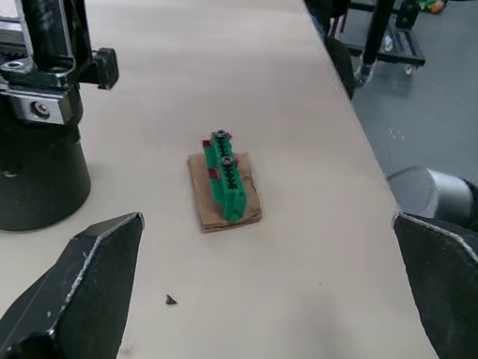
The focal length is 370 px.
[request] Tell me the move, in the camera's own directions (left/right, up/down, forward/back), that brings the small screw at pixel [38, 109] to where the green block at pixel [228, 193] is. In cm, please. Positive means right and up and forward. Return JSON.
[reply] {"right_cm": 5.7, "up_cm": -2.5, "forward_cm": 4.0}
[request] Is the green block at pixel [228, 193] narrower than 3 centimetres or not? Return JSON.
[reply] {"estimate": true}
